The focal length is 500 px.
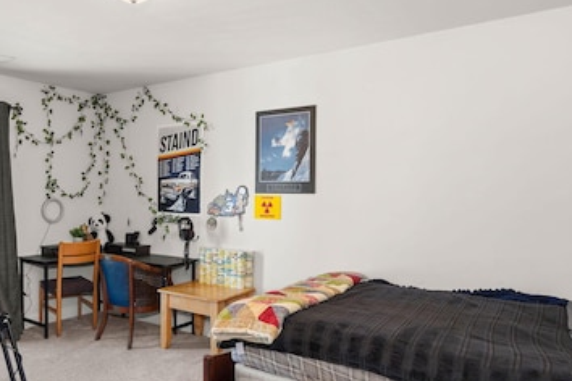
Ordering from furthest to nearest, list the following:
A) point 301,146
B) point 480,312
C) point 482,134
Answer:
point 301,146 > point 482,134 > point 480,312

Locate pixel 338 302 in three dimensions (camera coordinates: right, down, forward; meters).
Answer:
(0.29, 0.66, 2.98)

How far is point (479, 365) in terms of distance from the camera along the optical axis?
214cm

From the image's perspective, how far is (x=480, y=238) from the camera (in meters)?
3.46

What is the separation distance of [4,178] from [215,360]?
286 cm

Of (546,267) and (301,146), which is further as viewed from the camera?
(301,146)

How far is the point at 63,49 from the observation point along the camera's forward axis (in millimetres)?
3597

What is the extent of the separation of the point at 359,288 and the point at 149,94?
2.92 m

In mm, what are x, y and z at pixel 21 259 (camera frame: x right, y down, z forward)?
(-2476, 643, 4318)

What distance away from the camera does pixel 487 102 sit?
3461mm

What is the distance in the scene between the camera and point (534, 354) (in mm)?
2181

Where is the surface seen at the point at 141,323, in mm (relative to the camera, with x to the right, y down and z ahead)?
(-1467, 1346, 4815)

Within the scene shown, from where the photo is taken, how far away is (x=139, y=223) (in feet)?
16.5

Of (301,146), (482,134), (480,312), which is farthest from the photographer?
(301,146)

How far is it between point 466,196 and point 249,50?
73.6 inches

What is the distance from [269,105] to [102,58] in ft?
4.68

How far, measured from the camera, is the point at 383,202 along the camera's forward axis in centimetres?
378

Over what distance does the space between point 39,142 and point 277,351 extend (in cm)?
342

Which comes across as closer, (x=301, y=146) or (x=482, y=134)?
(x=482, y=134)

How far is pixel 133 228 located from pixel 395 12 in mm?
3292

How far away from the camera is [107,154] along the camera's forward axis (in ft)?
17.3

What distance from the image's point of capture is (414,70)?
3.69 meters

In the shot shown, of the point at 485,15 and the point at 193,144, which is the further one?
the point at 193,144
